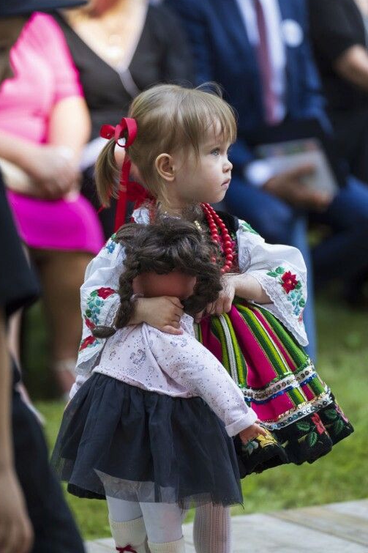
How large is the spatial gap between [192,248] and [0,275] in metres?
1.55

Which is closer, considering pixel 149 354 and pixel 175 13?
pixel 149 354

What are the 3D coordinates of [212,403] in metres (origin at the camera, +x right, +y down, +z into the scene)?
(0.06, 0.25, 4.56)

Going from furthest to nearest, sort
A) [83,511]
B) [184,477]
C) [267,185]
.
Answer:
[267,185] → [83,511] → [184,477]

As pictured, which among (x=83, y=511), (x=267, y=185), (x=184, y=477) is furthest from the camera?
(x=267, y=185)

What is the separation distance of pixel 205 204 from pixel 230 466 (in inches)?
25.8

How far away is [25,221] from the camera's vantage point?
9472 millimetres

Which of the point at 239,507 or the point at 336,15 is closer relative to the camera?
the point at 239,507

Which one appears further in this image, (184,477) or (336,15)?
(336,15)

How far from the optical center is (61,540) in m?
3.38

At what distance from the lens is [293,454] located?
4.84 meters

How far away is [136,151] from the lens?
497cm

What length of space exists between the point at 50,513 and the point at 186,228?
140 cm

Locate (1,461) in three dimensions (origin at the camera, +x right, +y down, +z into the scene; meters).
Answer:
(-0.24, 0.25, 3.13)

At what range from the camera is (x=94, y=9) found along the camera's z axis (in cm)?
1011

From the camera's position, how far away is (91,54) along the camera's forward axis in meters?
9.94

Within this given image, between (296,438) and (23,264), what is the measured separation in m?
1.74

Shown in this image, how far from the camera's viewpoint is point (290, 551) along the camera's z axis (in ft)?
20.0

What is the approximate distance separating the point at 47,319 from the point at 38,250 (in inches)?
23.4

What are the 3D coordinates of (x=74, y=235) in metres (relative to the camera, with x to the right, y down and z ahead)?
(-0.44, -0.17, 9.56)

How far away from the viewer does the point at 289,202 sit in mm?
10461

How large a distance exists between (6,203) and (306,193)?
23.9ft

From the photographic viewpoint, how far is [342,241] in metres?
11.2
